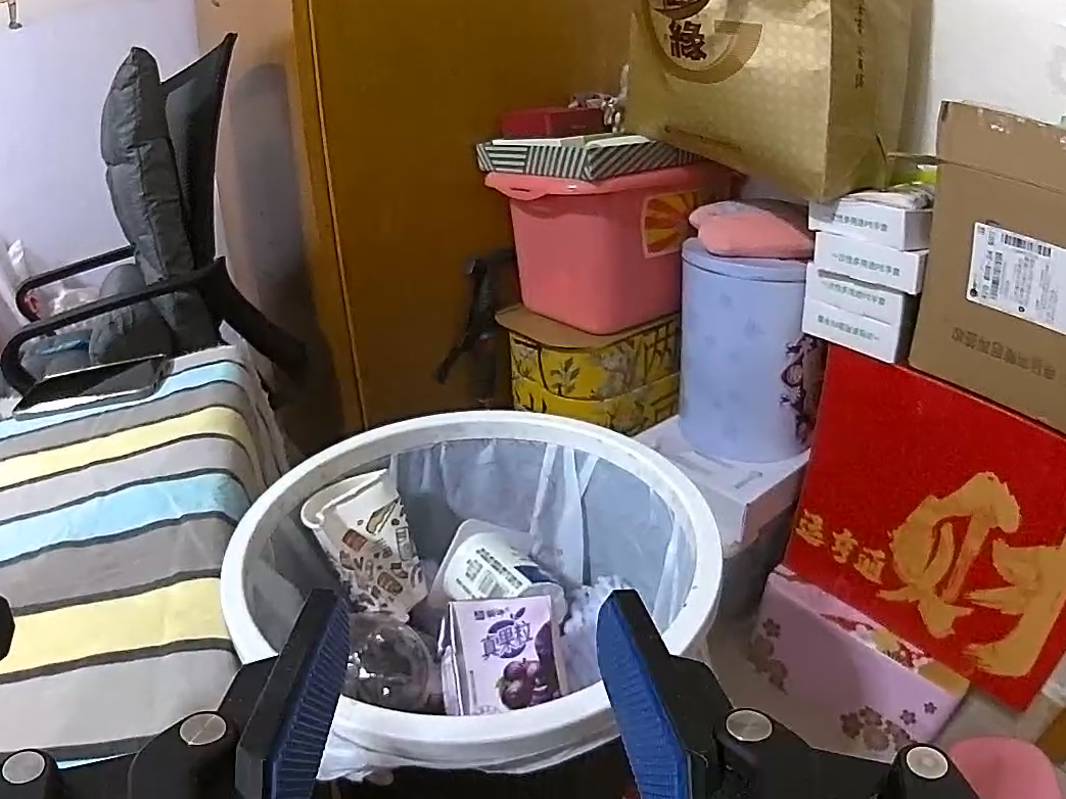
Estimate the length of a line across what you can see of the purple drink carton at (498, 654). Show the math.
Real span ≈ 5.2 cm
Edge pixels: (441, 659), (554, 651)
Span in pixels = √((554 − 441)² + (659 − 651)²) = 113 px
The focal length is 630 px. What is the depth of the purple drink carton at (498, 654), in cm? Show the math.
Depth = focal length × real span / span in pixels = 630 × 5.2 / 113 = 29.0 cm
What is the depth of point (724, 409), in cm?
71.4
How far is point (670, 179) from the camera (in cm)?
68.9
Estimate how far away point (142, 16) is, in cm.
104.6
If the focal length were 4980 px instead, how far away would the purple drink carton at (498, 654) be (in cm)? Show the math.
Depth = focal length × real span / span in pixels = 4980 × 5.2 / 113 = 229.2 cm
